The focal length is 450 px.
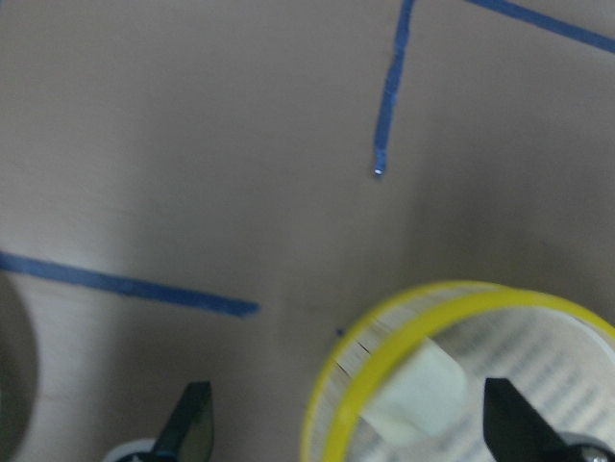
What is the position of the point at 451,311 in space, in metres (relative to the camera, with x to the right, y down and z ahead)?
(0.069, 0.038, 0.218)

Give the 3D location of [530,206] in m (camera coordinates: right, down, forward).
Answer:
(0.154, -0.018, 0.310)

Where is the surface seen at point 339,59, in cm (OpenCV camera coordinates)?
(2.0, -11.5, 29.6)

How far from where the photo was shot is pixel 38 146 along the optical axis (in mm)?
273

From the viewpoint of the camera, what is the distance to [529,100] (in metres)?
0.31

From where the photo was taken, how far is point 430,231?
0.988 ft

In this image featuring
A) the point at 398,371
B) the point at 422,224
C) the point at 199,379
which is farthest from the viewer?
the point at 422,224

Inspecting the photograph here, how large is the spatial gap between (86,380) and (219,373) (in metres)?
0.08

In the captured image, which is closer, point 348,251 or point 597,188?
point 348,251

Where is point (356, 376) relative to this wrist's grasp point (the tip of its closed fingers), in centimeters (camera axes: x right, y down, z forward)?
(1.0, 1.0, 5.0)

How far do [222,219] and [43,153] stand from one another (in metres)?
0.12

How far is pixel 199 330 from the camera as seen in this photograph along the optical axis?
0.28 m

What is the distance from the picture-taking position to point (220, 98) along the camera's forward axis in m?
0.29

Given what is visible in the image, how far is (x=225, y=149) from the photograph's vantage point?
28.7 centimetres

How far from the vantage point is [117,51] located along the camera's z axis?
0.916 feet

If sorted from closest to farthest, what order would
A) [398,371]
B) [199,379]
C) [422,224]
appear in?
[398,371] < [199,379] < [422,224]

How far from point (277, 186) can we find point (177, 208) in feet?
0.21

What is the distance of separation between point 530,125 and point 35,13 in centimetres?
33.1

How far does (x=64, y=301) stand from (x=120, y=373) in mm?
55

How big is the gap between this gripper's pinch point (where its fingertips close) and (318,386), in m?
0.11

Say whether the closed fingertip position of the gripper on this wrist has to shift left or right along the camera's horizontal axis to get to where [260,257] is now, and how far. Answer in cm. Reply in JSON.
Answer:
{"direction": "left", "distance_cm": 4.4}

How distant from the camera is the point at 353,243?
11.60 inches

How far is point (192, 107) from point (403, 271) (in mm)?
174

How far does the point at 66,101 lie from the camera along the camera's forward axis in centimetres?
27.5

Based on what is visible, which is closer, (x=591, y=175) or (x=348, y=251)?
(x=348, y=251)

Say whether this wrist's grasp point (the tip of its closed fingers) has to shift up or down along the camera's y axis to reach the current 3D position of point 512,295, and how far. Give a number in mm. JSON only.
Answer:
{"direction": "up", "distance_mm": 25}
